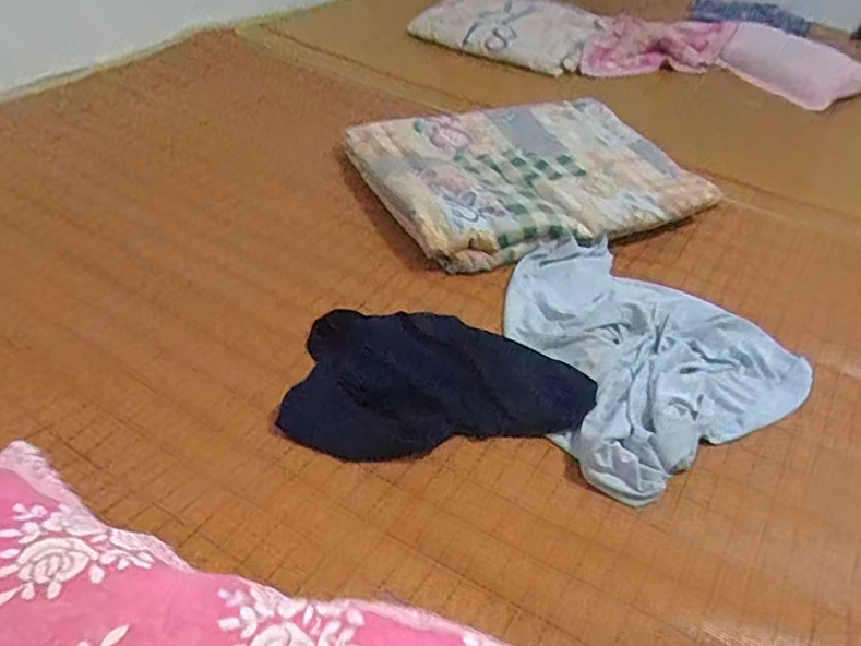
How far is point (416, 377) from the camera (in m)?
0.76
